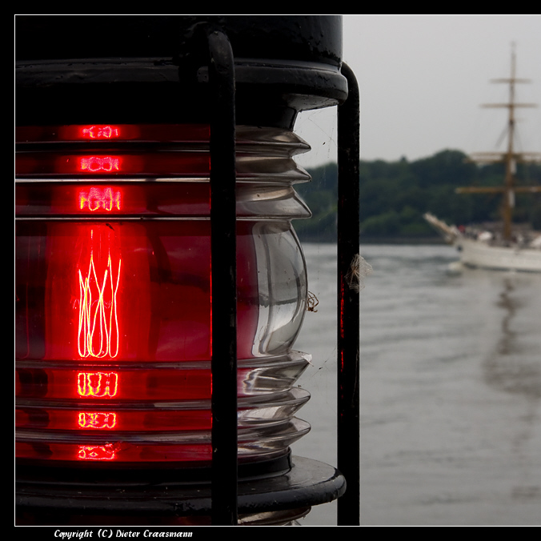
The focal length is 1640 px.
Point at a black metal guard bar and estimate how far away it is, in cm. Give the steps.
Position in the image: (222, 277)
Endpoints: (222, 33), (222, 525)
Apparent span = 525 - 33 = 492 px
True span ≈ 28.6 cm
Depth = focal length * true span / apparent span = 1640 * 28.6 / 492 = 95.3 cm
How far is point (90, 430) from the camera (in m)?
0.96
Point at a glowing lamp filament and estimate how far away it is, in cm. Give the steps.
Position in the image: (98, 304)
Endpoints: (97, 357), (102, 229)
Apparent span = sqrt((102 - 97)^2 + (357 - 229)^2) = 128 px
True span ≈ 7.5 cm
Depth = focal length * true span / apparent span = 1640 * 7.5 / 128 = 96.1 cm
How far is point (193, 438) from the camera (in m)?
0.96
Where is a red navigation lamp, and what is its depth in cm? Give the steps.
Position in the image: (158, 285)
Endpoints: (150, 521), (162, 21)
Apparent span = sqrt((162 - 150)^2 + (521 - 21)^2) = 500 px
True span ≈ 29.3 cm
Depth = focal length * true span / apparent span = 1640 * 29.3 / 500 = 96.1 cm
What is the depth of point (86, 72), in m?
0.96
